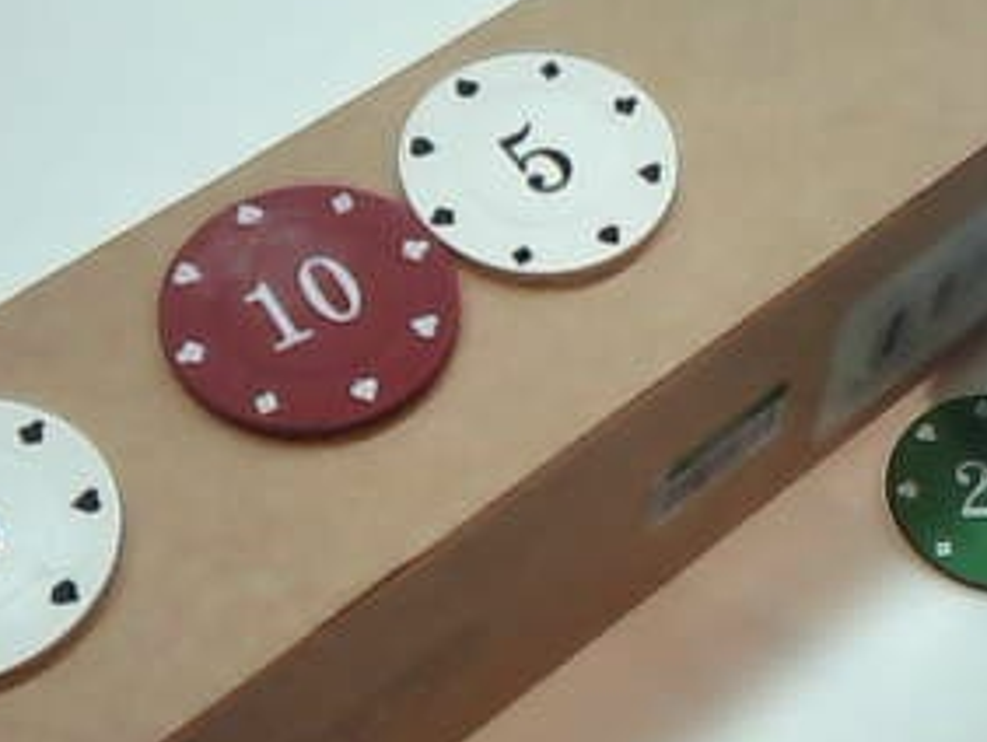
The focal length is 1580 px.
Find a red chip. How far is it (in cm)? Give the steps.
Position in the image: (306, 306)
Endpoints: (159, 311), (456, 311)
Size in pixels = 456 - 159 = 297 px
Real size ≈ 3.8 cm
Depth = focal length × real size / size in pixels = 1580 × 3.8 / 297 = 20.2 cm
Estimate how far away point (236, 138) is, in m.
0.302
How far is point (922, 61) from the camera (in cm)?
23.4
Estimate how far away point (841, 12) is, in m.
0.238
